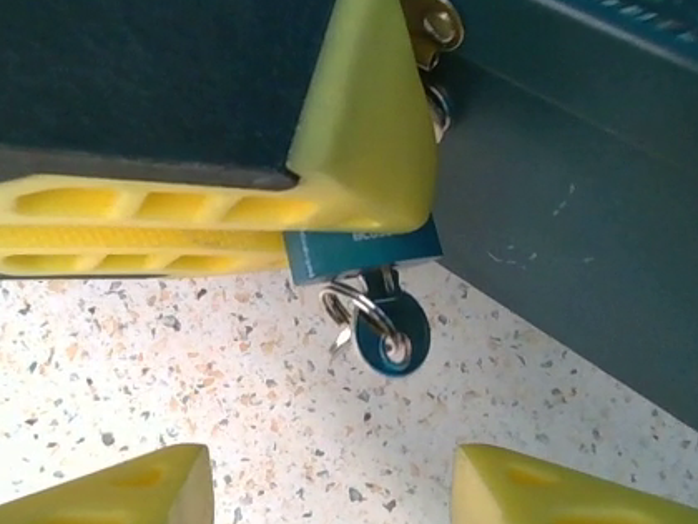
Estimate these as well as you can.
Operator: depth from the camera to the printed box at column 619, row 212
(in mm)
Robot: 108 mm
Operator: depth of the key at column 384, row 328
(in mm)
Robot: 98 mm
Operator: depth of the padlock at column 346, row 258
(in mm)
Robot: 94 mm
